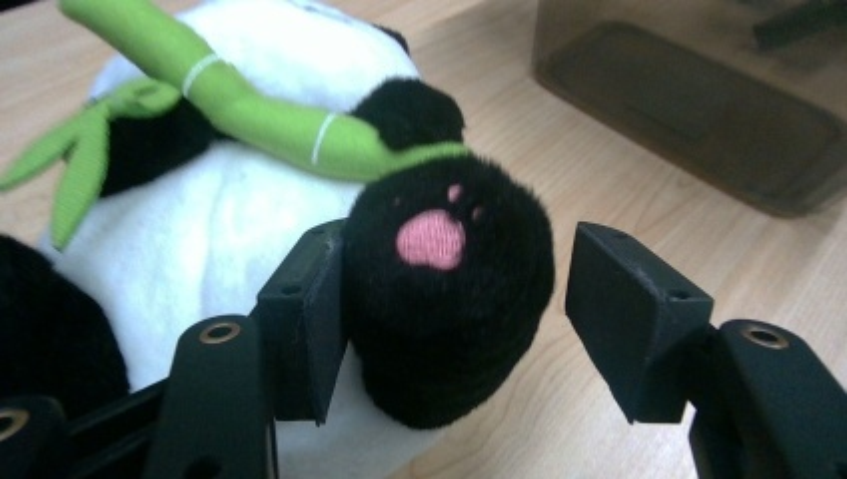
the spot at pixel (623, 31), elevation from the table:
6.9 cm
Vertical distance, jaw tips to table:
9.0 cm
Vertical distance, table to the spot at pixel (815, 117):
6.5 cm
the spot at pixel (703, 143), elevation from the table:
2.7 cm
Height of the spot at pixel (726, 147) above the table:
3.2 cm
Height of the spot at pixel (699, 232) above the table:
0.0 cm
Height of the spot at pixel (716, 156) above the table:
2.2 cm
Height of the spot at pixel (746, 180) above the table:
1.6 cm
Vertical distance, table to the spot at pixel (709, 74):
6.6 cm
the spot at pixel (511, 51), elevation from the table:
0.0 cm
